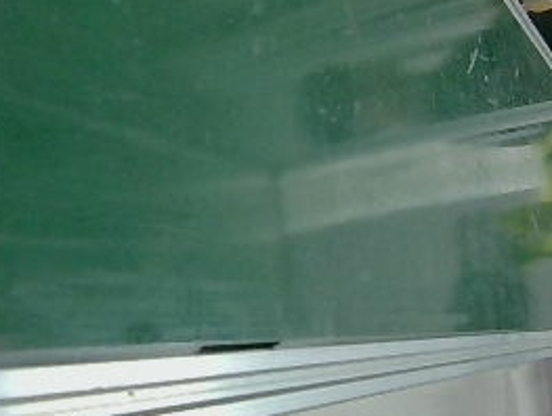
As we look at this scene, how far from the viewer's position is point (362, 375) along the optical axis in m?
0.336

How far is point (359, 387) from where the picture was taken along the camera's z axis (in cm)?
33.3

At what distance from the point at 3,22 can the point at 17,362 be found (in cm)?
6.2

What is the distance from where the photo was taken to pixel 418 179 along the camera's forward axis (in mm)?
438

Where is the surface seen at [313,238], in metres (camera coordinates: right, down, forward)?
(0.012, 0.010, 0.309)

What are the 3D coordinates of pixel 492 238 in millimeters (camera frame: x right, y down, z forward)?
(132, 19, 583)

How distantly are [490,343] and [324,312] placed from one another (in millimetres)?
251

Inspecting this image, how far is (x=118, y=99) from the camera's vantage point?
0.700 ft

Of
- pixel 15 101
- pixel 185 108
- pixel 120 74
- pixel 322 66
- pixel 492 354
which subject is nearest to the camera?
pixel 15 101

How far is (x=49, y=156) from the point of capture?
18.8 cm

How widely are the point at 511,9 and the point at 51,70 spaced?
2.115 ft

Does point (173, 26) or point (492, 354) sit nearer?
point (173, 26)

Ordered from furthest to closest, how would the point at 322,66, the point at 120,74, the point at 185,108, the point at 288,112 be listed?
the point at 322,66, the point at 288,112, the point at 185,108, the point at 120,74

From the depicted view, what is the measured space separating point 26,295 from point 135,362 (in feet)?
0.124

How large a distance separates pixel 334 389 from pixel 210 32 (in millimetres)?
123

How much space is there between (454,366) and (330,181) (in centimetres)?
16.4

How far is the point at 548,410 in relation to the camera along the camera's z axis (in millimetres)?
1671

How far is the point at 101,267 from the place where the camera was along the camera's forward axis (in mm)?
200

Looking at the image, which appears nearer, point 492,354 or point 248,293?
point 248,293

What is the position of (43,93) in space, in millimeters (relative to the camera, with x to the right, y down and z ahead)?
(-44, -22, 189)

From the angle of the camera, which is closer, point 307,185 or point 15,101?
point 15,101

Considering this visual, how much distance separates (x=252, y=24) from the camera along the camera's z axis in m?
0.288

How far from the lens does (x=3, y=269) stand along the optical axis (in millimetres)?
172
